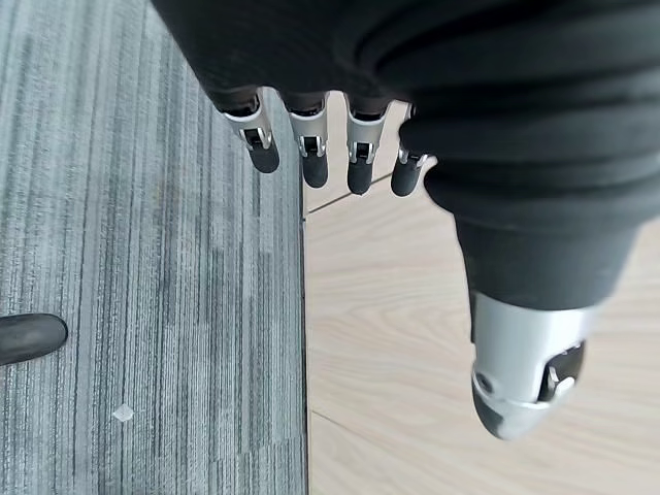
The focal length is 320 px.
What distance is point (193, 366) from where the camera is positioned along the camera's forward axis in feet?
1.952

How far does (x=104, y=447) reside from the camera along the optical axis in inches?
19.88

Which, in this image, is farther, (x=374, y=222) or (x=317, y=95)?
(x=374, y=222)

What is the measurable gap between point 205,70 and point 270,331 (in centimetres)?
65.2

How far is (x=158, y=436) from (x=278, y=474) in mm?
262

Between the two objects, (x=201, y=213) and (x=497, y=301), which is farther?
(x=201, y=213)

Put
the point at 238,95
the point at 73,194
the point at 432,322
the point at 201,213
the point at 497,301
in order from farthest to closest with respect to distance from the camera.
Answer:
1. the point at 201,213
2. the point at 73,194
3. the point at 432,322
4. the point at 238,95
5. the point at 497,301

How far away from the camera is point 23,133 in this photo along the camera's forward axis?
48.7 centimetres

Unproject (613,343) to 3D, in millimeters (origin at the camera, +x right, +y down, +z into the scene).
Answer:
(237, 67, 278)

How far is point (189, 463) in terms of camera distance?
0.574 meters

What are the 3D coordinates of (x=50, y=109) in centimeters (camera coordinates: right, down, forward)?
(-45.1, -24.5, 50.8)

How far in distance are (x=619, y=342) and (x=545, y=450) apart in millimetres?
129

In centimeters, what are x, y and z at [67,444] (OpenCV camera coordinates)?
(-40.0, 26.7, 47.9)

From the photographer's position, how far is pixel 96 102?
21.44 inches

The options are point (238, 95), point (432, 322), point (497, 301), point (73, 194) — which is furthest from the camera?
point (73, 194)

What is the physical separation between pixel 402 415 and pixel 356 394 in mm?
109

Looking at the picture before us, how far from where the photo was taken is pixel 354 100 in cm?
10.9

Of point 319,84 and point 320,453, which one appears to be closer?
point 319,84

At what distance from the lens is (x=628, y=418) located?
10.55 inches

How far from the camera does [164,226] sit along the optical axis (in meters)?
0.588

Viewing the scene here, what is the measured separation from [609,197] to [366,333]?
506mm

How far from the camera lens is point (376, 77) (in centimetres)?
6.0

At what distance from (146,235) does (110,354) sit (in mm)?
203
